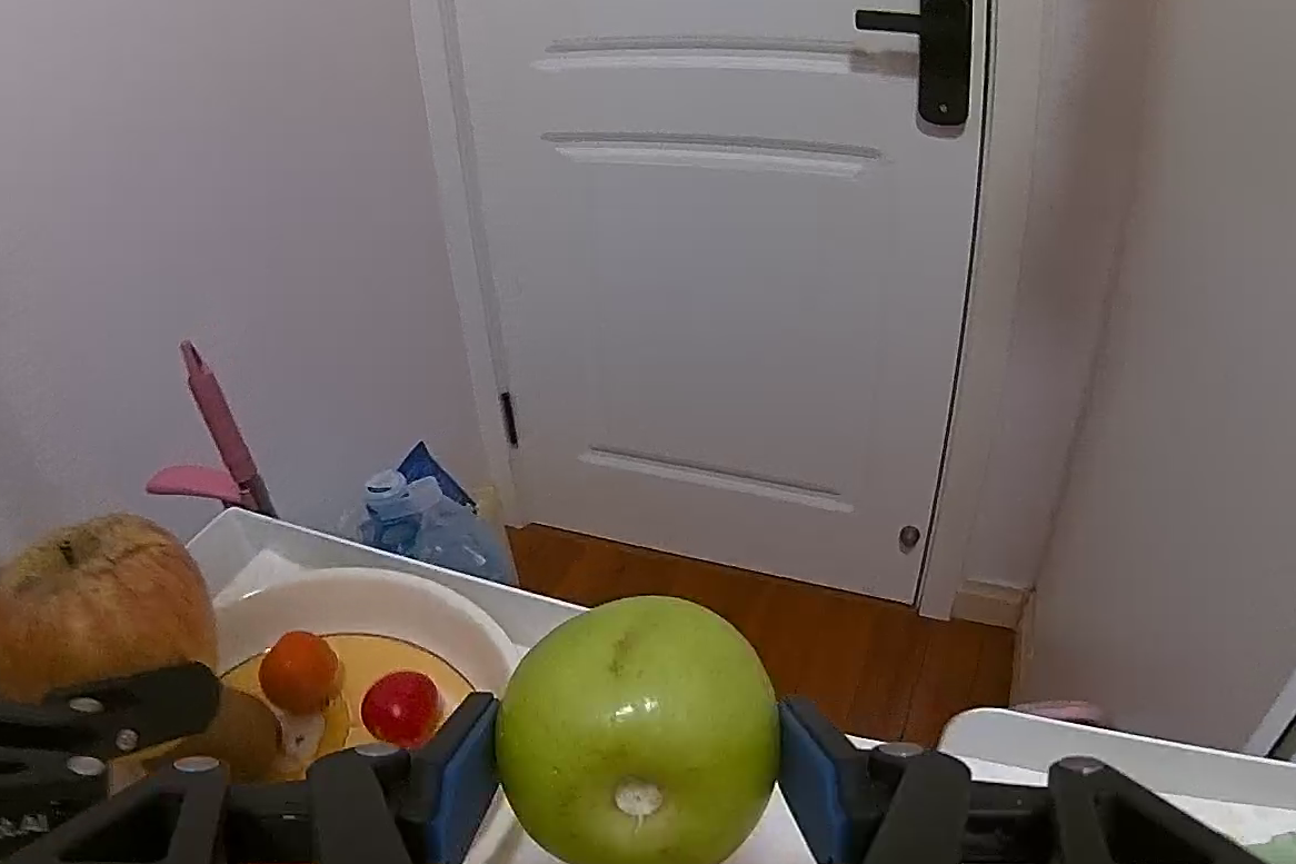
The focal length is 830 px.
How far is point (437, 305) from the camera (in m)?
1.328
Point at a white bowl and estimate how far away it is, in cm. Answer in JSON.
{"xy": [328, 601], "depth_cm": 37.9}
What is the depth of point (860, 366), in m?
1.173
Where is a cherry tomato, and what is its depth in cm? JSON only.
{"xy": [302, 672], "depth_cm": 33.2}
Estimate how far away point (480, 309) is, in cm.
137.1
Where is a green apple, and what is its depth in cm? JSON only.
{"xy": [636, 726], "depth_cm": 11.2}
